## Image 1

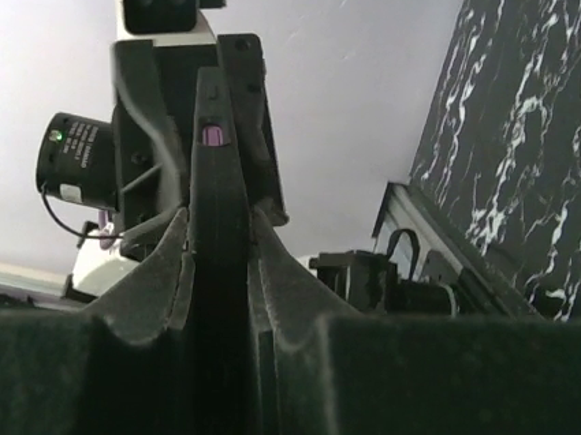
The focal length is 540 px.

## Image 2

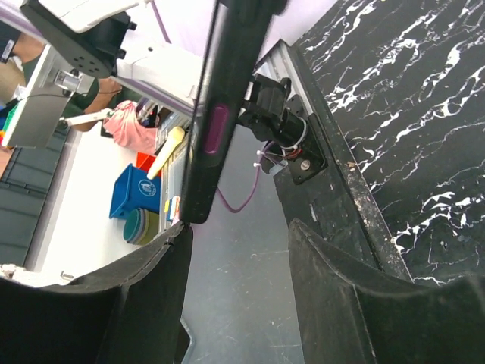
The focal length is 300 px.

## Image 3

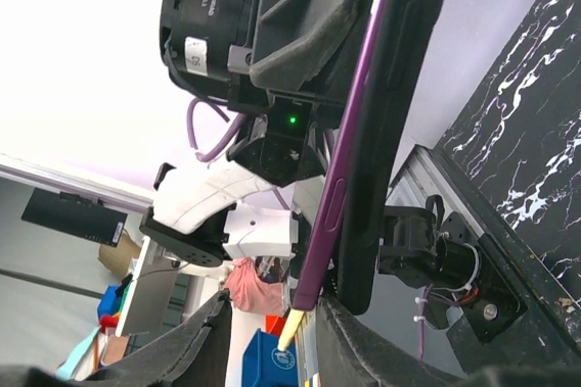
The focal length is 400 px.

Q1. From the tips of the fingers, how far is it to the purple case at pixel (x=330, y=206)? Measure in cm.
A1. approx. 5.0 cm

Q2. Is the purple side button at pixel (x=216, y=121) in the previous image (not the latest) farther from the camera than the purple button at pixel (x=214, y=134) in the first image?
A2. no

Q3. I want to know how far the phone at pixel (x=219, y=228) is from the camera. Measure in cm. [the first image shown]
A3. approx. 11.3 cm

